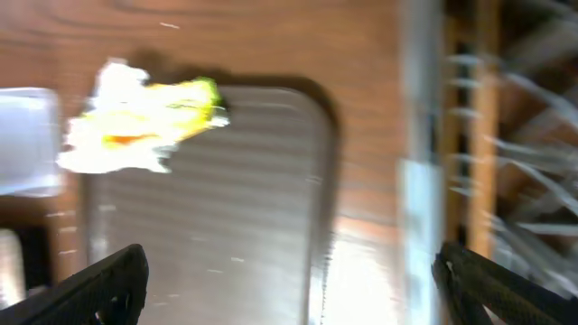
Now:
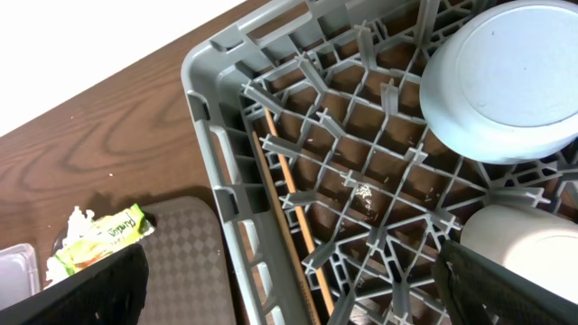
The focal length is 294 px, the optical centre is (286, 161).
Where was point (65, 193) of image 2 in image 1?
[99, 36]
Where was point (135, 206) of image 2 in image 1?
[208, 82]
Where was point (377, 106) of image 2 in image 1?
out of view
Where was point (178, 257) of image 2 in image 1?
[251, 168]
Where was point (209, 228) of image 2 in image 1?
[312, 144]
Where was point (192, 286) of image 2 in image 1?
[262, 212]
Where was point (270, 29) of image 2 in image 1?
out of view
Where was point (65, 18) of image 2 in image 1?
out of view
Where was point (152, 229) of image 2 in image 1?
[225, 121]
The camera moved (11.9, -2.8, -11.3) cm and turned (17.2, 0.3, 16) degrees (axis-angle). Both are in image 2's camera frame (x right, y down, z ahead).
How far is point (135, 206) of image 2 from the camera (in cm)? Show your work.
Same point in image 1: (208, 82)
Lens distortion: small
With the camera's turn undone = (208, 82) rotated by (-17.2, -0.3, -16) degrees = (202, 195)
Shift in x = 202 - 135 = 67 px
Pixels from centre = 202 - 286 = -84 px
Depth = (focal length * move right - pixels from centre * move ahead) / shift = (294 * 11.9 - (-84) * (-11.3)) / 67 = (3498.6 - 949.2) / 67 = 2549.4 / 67 = 38.1 cm
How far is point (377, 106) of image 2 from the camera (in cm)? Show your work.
Same point in image 1: out of view, so can't triangulate
Depth ≈ 29.3 cm
